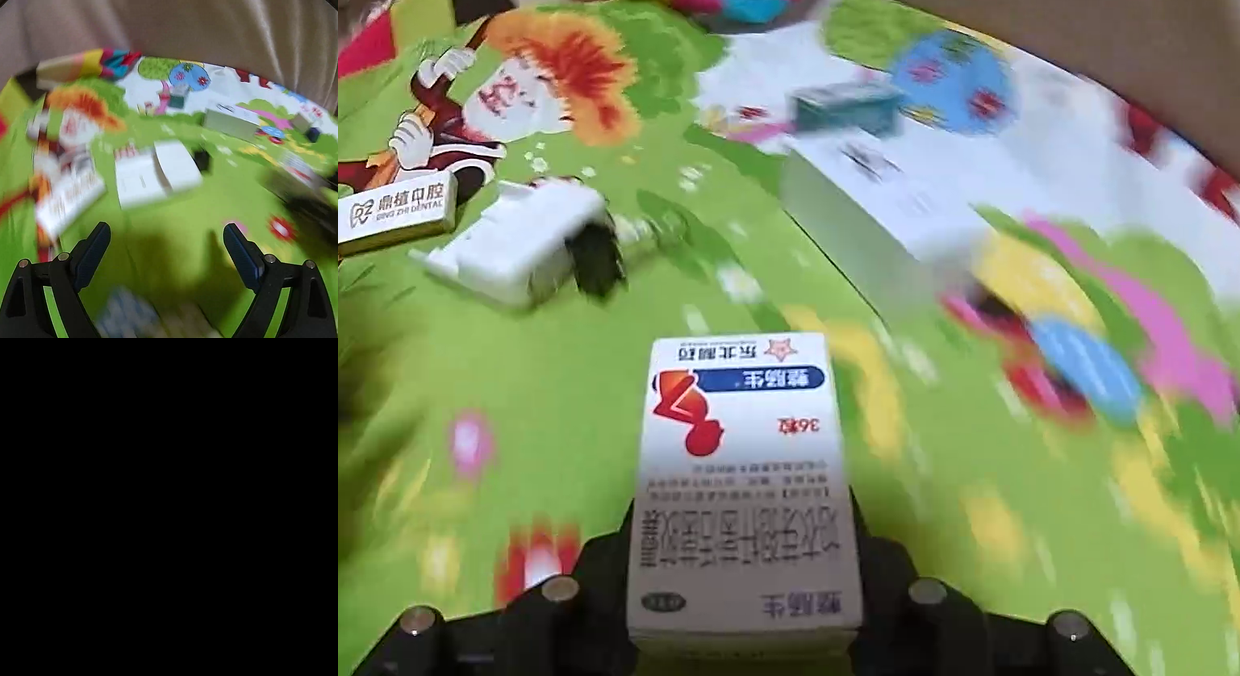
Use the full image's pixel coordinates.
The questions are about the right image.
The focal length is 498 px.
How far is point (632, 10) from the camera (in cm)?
27.8
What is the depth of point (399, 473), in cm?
13.1
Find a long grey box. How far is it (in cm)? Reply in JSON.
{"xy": [867, 220], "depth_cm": 16.1}
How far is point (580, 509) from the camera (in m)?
0.127
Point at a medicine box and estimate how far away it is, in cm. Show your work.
Location: (744, 487)
Opposite edges: (635, 500), (849, 489)
Size in pixels = √((849 − 635)² + (500 − 489)²) = 214 px
Real size ≈ 3.9 cm
Depth = focal length × real size / size in pixels = 498 × 3.9 / 214 = 9.1 cm
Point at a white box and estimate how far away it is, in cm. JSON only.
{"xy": [522, 252], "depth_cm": 16.4}
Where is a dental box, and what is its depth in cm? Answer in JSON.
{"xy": [391, 217], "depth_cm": 19.9}
